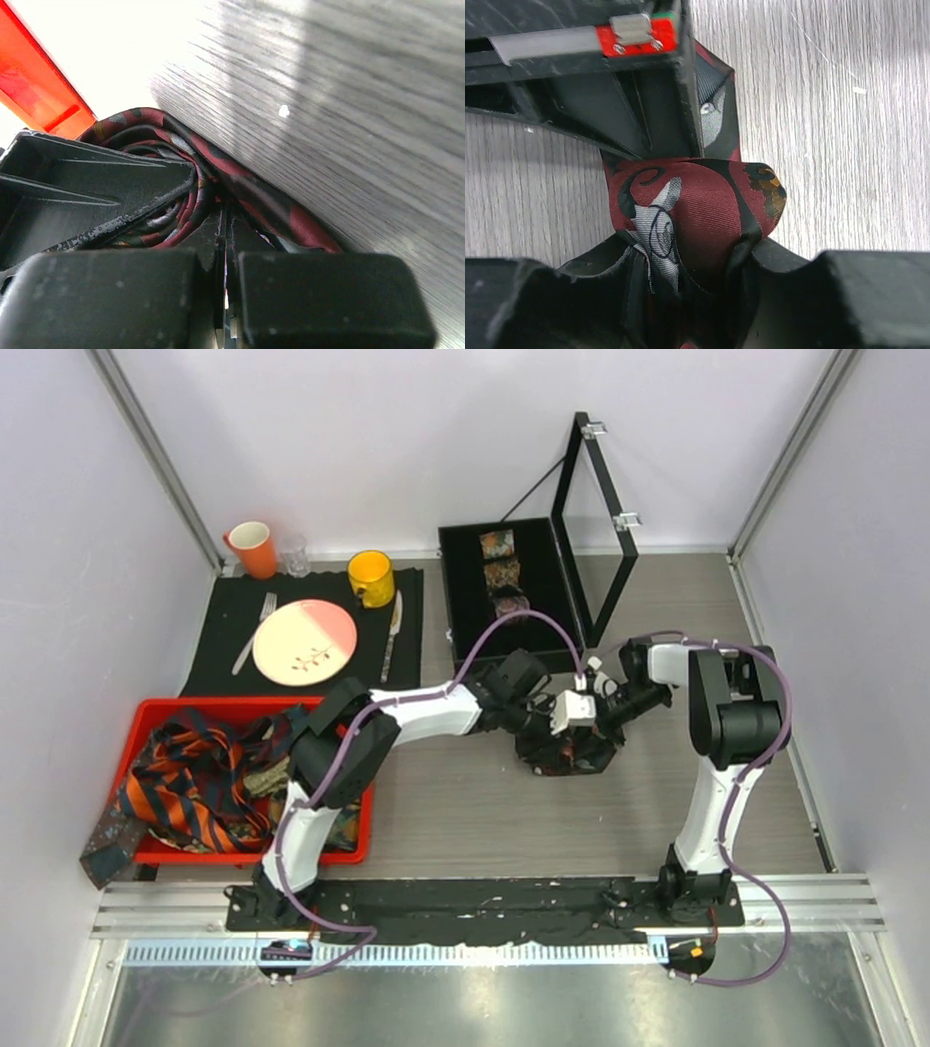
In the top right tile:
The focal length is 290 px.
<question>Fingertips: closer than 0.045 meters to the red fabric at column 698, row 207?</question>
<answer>no</answer>
